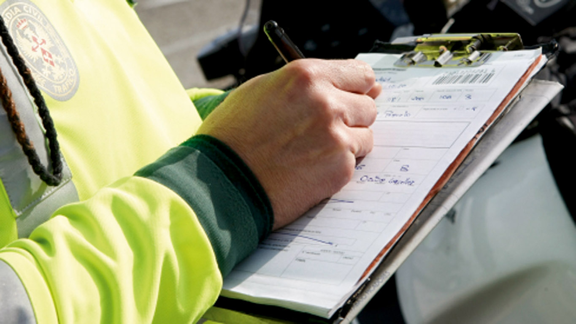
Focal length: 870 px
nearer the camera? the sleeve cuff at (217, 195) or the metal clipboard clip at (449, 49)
the sleeve cuff
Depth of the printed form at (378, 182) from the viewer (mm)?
598 mm
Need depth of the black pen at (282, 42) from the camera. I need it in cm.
65.9 cm
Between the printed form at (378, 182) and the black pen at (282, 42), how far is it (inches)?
5.5 in
